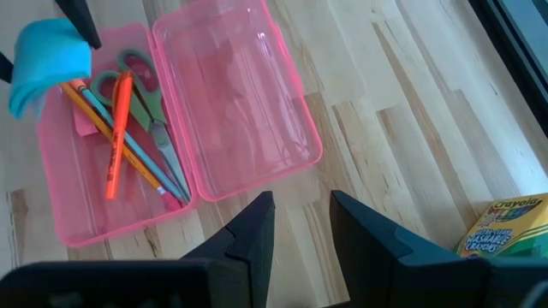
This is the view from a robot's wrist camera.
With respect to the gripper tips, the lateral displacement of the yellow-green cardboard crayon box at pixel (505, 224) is 19.9 cm to the right.
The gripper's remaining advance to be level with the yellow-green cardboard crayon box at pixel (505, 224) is 11.9 cm.
